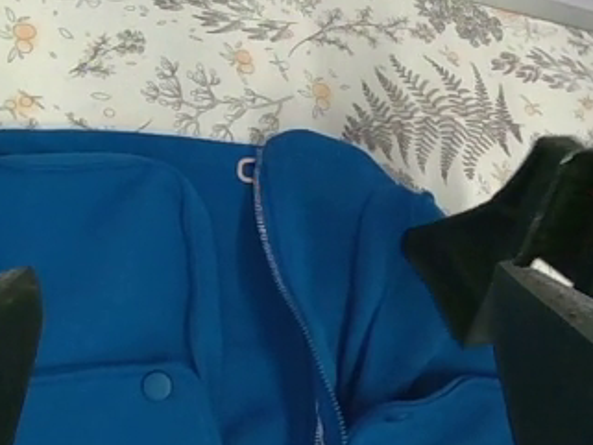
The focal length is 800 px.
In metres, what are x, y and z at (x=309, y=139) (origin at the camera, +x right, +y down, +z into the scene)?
(0.007, -0.051, 0.481)

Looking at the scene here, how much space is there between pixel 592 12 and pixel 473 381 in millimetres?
381

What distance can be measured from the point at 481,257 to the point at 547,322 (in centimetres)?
24.5

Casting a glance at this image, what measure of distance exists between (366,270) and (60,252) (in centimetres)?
17.1

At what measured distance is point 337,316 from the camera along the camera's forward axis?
0.45 meters

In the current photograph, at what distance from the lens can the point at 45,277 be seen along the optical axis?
40.6 cm

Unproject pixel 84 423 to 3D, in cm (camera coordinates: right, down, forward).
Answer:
(-10.5, 9.9, 39.2)

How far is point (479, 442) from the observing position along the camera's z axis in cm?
46.7

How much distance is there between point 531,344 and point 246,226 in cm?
35.0

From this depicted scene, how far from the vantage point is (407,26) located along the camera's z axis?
590 mm

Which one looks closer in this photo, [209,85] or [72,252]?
[72,252]

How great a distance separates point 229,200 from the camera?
0.47 meters

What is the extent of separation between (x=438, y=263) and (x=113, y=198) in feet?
0.58

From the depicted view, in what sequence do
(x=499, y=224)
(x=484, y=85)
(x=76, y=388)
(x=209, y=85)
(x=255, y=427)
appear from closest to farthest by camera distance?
(x=499, y=224)
(x=76, y=388)
(x=255, y=427)
(x=209, y=85)
(x=484, y=85)

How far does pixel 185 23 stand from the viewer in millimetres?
509

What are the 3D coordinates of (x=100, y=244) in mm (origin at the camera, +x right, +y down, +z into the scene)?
(-104, 12, 421)

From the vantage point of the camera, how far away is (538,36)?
0.65m

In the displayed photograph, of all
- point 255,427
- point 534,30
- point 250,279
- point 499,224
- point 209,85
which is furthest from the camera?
point 534,30

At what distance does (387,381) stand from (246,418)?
3.25 inches

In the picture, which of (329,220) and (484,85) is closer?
(329,220)

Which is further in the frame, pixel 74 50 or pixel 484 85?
pixel 484 85

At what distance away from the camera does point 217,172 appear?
1.565 feet

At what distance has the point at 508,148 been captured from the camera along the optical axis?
0.59 metres
